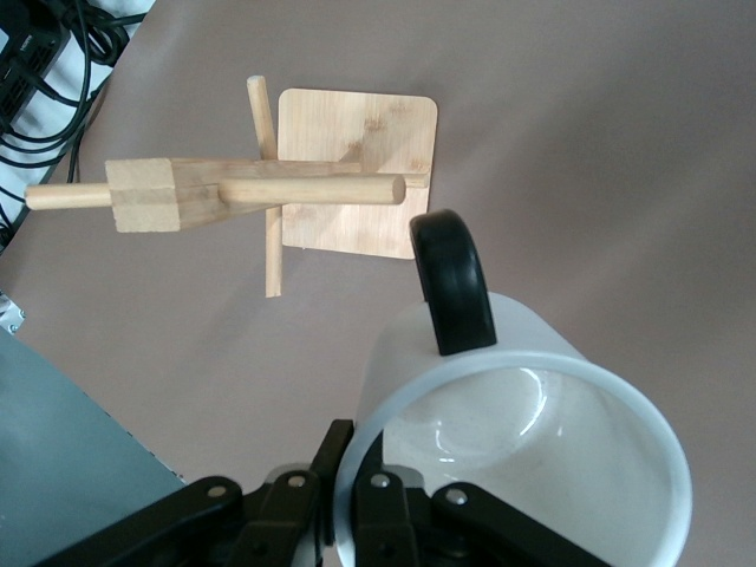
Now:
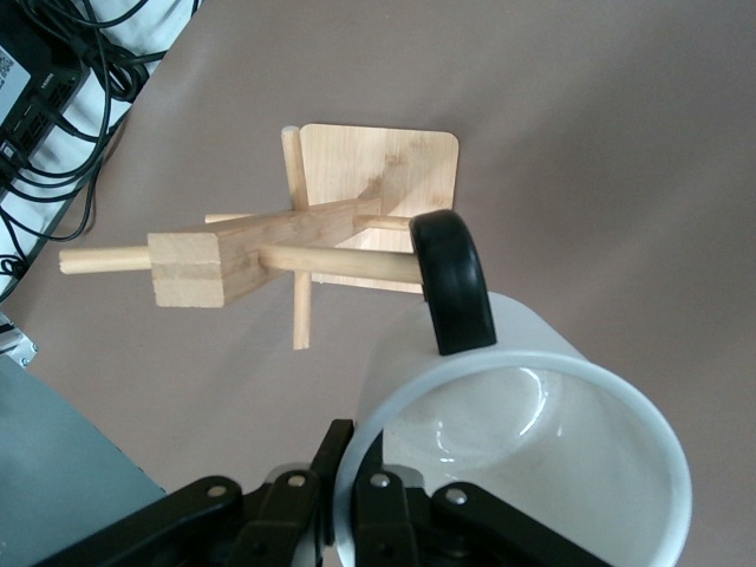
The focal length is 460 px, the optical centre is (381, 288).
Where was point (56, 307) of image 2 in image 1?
[42, 274]
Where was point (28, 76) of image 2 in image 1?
[7, 37]
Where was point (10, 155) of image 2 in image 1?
out of view
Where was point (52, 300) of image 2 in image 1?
[39, 267]
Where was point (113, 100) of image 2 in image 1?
[94, 64]
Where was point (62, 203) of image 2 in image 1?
[45, 169]
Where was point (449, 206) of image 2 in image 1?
[428, 171]
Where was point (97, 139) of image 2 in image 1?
[78, 104]
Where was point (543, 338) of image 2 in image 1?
moved
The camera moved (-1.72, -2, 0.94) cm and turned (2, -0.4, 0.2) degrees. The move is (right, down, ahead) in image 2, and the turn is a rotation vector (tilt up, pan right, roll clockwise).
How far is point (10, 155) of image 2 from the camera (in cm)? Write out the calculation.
In image 1: out of view, so can't triangulate
Estimated depth ≈ 51.5 cm
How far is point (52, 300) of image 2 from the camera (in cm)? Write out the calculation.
In image 1: (39, 267)
Lens distortion: small
Corrected for the turn = (39, 267) rotated by (-2, 0.4, -0.2) degrees = (44, 284)
Parallax in y = 284 − 300 = -16 px
Pixels from centre = 284 − 288 = -4 px
Depth = (focal length × move down − pixels from centre × move ahead) / parallax = (460 × (-2) − (-4) × 0.94) / (-16) = (-920 − (-3.76)) / (-16) = -916.24 / (-16) = 57.3 cm
